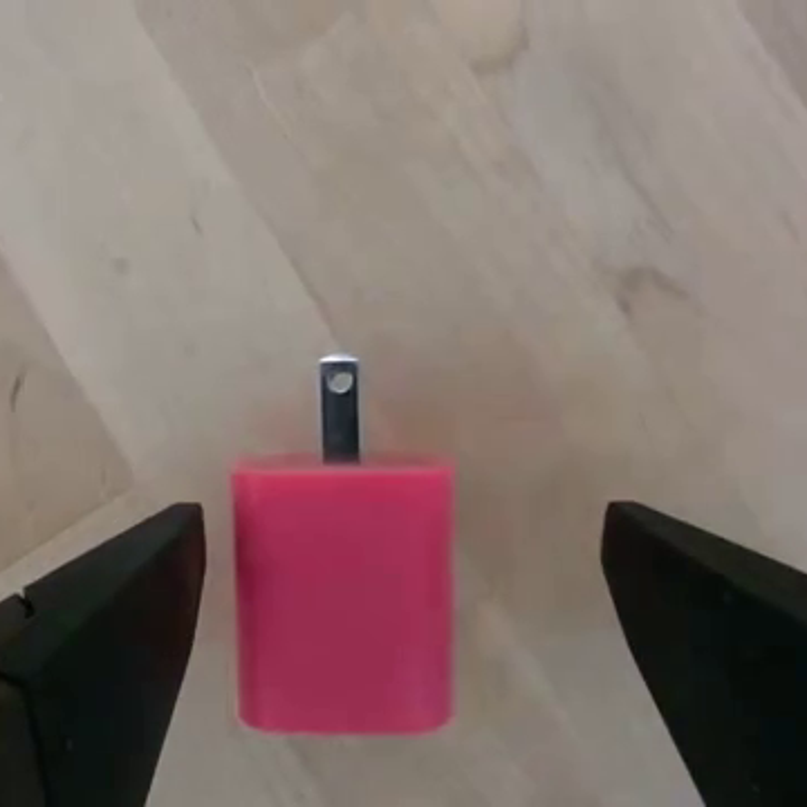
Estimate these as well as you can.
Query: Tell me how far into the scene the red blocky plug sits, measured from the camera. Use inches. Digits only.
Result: 4.0
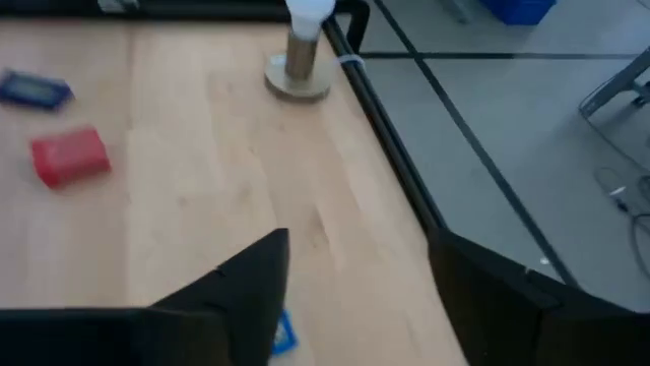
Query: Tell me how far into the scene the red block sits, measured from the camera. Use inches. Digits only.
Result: 12.3
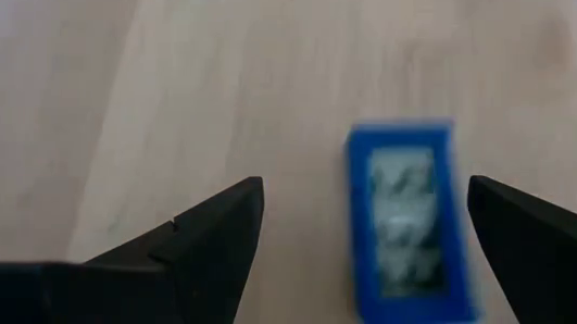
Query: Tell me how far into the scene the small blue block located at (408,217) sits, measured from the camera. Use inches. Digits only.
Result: 4.6
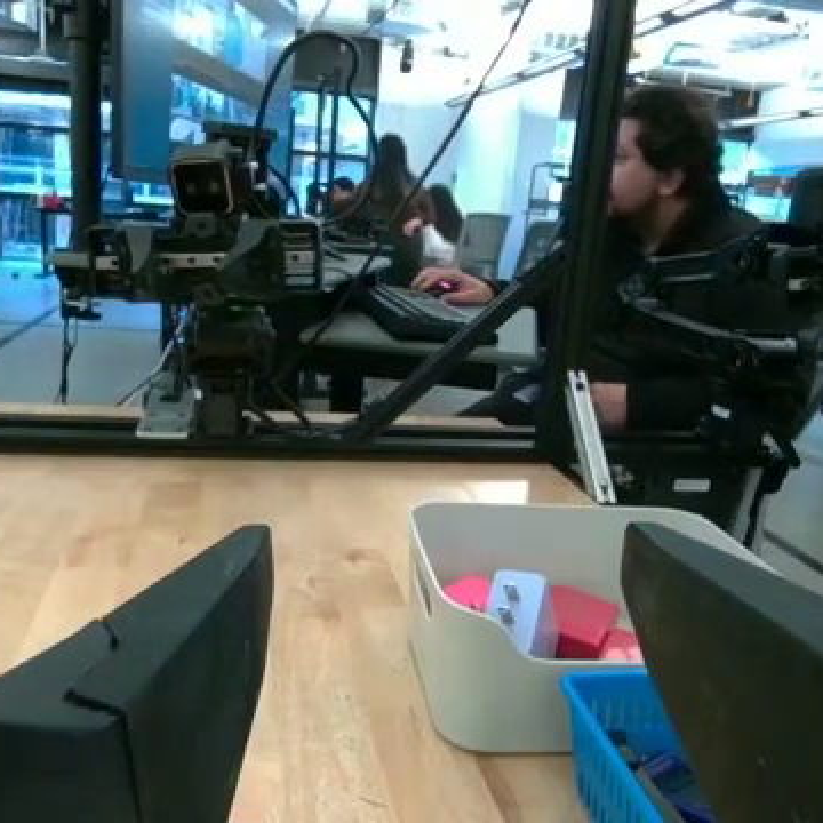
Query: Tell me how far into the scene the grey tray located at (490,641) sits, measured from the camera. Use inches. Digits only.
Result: 13.6
